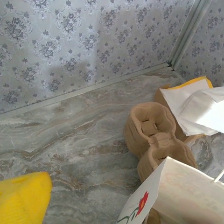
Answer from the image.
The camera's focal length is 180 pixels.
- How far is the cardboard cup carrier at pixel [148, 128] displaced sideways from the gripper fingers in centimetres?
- right: 2.0 cm
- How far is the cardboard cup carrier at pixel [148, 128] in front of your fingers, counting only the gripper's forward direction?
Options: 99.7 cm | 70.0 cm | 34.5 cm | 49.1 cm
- 34.5 cm
